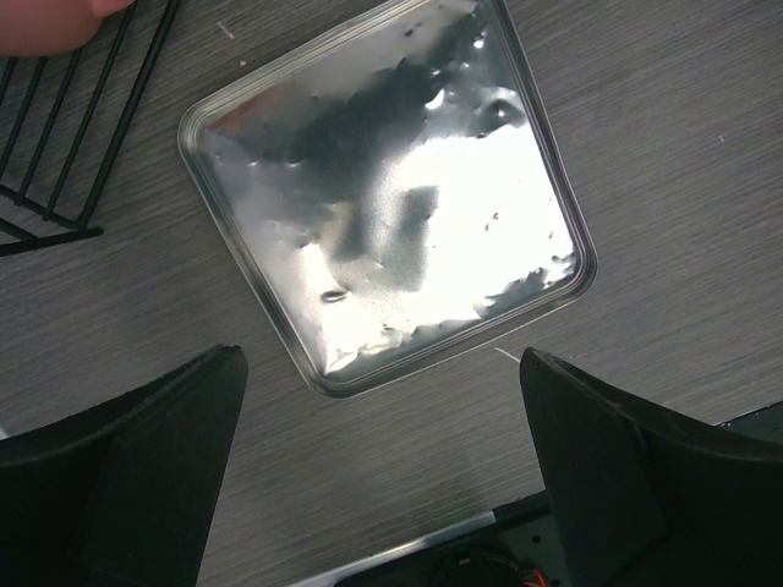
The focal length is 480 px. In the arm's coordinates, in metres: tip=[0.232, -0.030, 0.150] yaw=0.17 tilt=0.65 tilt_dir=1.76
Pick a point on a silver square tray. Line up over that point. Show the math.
Silver square tray: pixel (379, 176)
Where the gripper would land: (386, 275)
Error right in the picture ~ -0.004 m
Error up in the picture ~ 0.056 m
Picture right, in the arm's axes = (cos(yaw), sin(yaw)) = (cos(0.17), sin(0.17)) = (0.986, 0.169)
Picture up, in the arm's axes = (-sin(yaw), cos(yaw)) = (-0.169, 0.986)
Move = error right * picture right + error up * picture up = -0.004 * (0.986, 0.169) + 0.056 * (-0.169, 0.986) = (-0.013, 0.055) m
Target = tip + move = (0.232, -0.030) + (-0.013, 0.055) = (0.219, 0.025) m
Length of the move = sqrt((-0.013)**2 + 0.055**2) = 0.057 m
Already lined up (within 0.02 m)? 0.057 >= 0.02, so no
